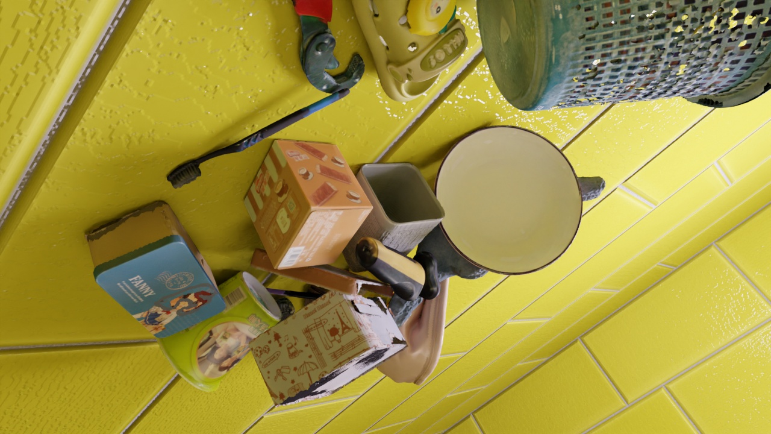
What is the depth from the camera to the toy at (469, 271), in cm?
77.5
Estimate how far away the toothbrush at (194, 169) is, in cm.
51.3
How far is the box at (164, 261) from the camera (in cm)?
57.4
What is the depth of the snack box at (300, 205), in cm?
57.1
